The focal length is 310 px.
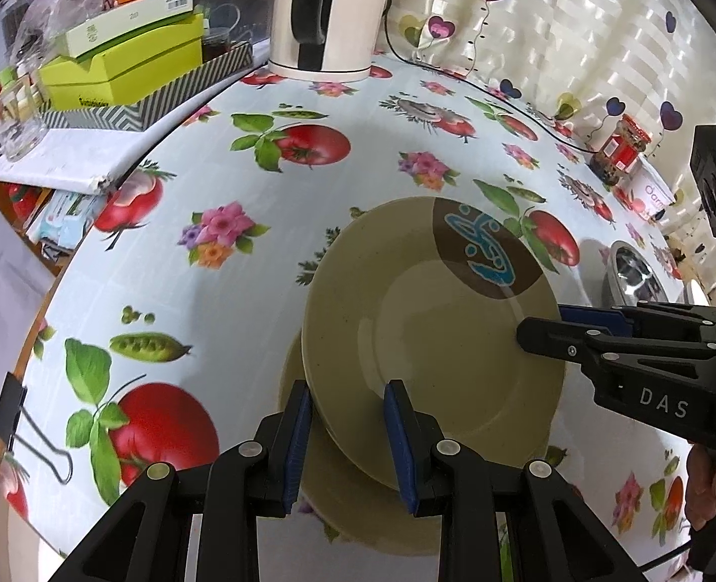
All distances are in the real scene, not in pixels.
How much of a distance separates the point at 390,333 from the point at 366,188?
0.132 meters

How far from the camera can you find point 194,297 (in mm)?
161

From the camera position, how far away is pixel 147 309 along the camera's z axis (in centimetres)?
15.1

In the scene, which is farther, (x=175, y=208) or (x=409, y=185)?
(x=409, y=185)

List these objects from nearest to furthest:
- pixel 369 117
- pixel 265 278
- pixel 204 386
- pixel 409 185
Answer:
1. pixel 204 386
2. pixel 265 278
3. pixel 409 185
4. pixel 369 117

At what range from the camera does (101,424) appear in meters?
0.113

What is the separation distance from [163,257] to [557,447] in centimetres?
28.6

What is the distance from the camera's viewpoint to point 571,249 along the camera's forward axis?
0.252 metres

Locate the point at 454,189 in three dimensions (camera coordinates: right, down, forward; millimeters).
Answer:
(84, -89, 250)

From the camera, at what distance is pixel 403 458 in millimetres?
76

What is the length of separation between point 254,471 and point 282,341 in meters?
0.096

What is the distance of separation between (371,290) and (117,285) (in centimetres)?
15.9

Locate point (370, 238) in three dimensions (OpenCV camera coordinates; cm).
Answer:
(0.6, -2.5, 14.5)

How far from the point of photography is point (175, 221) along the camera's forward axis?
0.184m

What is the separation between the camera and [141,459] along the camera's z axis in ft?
0.366

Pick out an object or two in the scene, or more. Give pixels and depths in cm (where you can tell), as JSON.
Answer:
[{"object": "red-lidded jar", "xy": [621, 150]}, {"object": "binder clip", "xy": [21, 426]}, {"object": "vegetable-print cloth", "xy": [227, 225], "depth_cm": 18.9}, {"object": "white kettle", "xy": [322, 24]}, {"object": "olive plate", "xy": [448, 346], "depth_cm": 14.5}]

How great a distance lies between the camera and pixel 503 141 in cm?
33.2

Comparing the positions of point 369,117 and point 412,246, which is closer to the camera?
point 412,246
